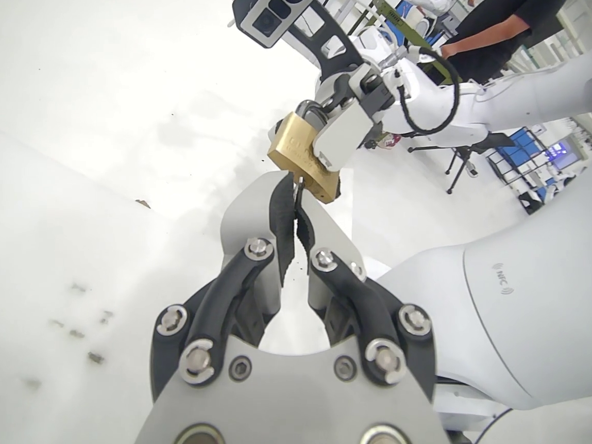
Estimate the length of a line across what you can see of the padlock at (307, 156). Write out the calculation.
Real size ≈ 4.5 cm
Endpoints: (277, 131), (339, 182)
Size in pixels = √((339 - 277)² + (182 - 131)²) = 80 px
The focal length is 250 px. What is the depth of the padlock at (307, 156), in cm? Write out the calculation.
Distance from the camera = focal length × real size / size in pixels = 250 × 4.5 / 80 = 14.1 cm
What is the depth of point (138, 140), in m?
0.242
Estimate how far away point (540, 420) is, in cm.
168.9
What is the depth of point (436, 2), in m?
1.837
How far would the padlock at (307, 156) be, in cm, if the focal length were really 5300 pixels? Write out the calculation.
Distance from the camera = focal length × real size / size in pixels = 5300 × 4.5 / 80 = 298.1 cm
